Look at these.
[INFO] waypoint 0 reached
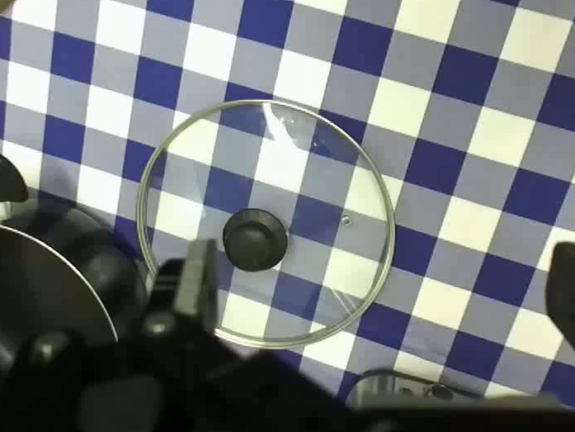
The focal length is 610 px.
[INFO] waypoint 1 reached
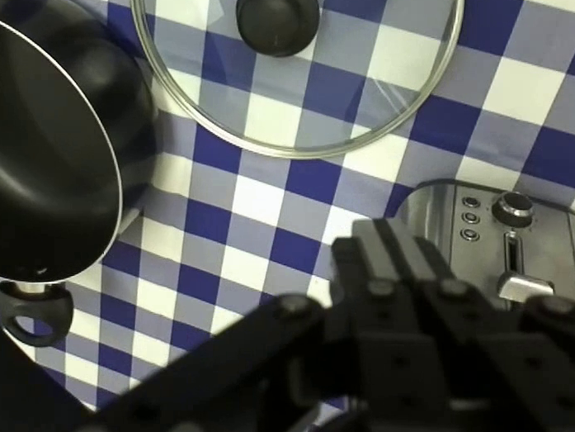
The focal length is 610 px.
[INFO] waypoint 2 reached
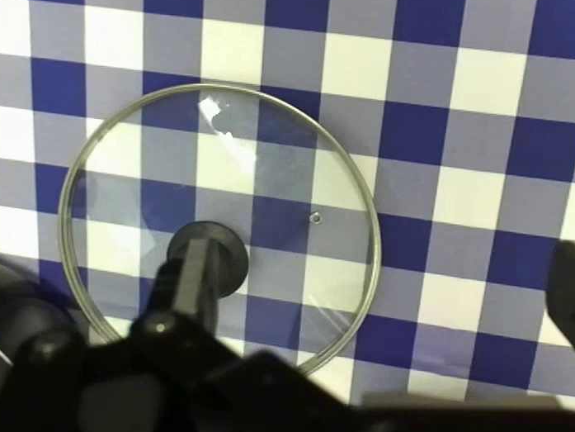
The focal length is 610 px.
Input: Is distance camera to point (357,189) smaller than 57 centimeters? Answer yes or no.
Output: yes
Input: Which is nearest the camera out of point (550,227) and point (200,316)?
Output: point (200,316)
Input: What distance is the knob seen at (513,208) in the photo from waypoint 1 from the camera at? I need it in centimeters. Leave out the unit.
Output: 42.9
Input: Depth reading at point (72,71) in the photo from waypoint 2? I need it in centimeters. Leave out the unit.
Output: 44.7
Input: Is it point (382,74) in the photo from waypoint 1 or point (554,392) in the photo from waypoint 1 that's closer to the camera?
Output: point (554,392) in the photo from waypoint 1
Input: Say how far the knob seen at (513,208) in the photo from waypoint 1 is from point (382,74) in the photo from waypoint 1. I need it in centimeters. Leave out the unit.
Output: 13.7
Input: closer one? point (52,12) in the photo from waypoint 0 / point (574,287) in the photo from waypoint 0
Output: point (574,287) in the photo from waypoint 0
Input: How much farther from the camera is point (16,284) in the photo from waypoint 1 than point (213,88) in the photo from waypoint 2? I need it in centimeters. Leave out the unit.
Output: 13.7
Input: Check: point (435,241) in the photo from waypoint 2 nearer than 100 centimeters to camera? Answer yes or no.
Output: yes
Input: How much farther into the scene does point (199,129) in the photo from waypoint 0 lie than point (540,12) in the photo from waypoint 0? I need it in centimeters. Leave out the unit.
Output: 9.0
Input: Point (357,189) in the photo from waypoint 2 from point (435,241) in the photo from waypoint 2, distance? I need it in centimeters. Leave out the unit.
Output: 6.9
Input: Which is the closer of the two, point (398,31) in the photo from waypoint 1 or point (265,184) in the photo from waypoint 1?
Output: point (398,31) in the photo from waypoint 1
